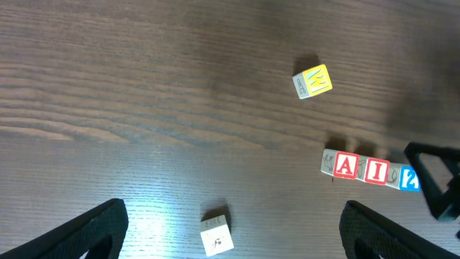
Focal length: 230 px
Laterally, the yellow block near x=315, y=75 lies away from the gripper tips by 95 millimeters right.
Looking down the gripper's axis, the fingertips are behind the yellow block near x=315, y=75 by 194 millimeters.
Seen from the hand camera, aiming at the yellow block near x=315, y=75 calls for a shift up.
